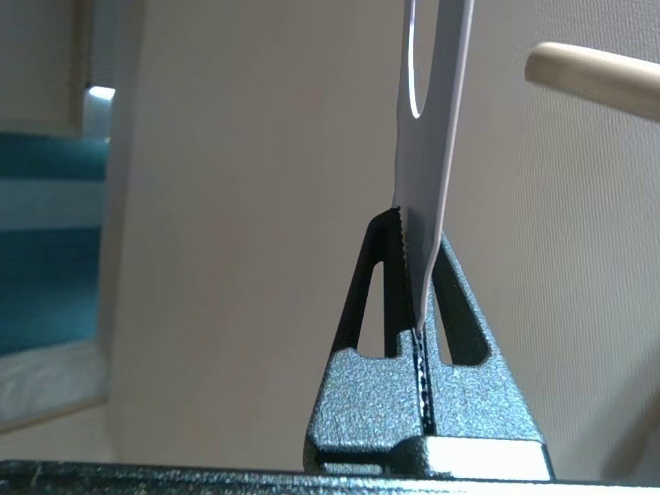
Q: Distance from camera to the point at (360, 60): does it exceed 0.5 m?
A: nope
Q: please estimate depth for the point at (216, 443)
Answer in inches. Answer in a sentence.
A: The z-distance from the camera to the point at (216, 443) is 21.6 in.
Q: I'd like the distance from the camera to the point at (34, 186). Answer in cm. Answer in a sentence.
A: In camera coordinates, the point at (34, 186) has a depth of 209.9 cm.
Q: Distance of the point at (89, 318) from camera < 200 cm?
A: yep
